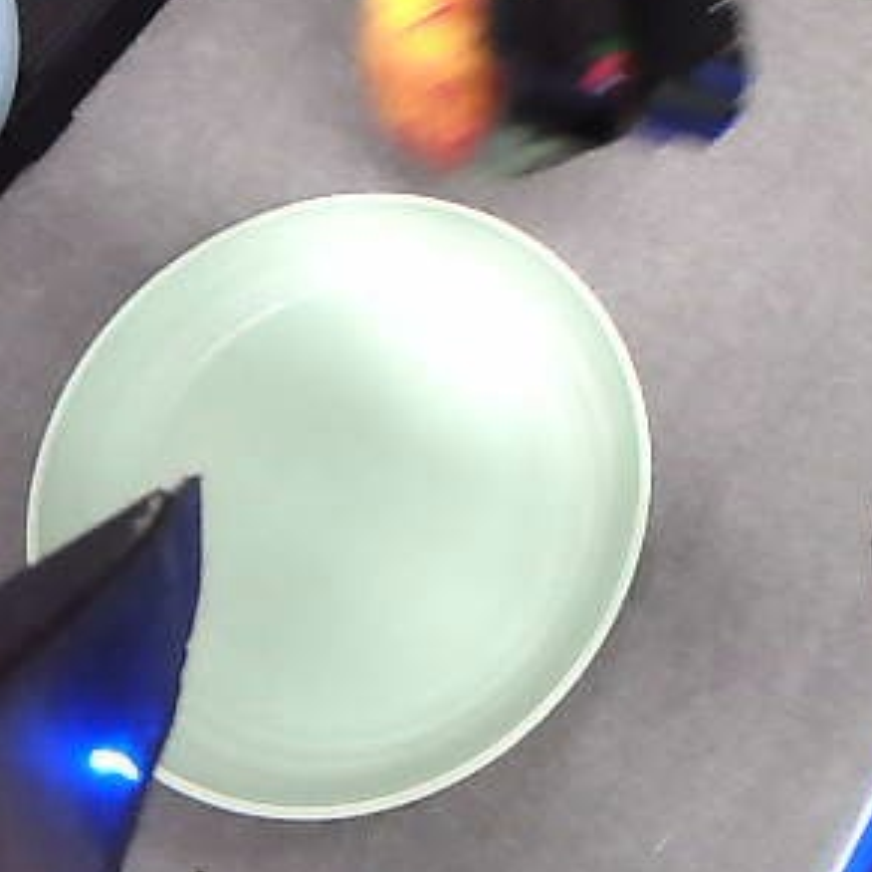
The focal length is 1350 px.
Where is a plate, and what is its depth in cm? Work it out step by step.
Position in the image: (398, 398)
Edges: (206, 245), (504, 750)
Size in the image = sqrt((504 - 206)**2 + (750 - 245)**2) = 586 px
Actual size ~ 19.6 cm
Depth = focal length * actual size / size in the image = 1350 * 19.6 / 586 = 45.2 cm
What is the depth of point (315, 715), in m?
0.416
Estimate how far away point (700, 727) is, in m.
0.405
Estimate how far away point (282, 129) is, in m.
0.521
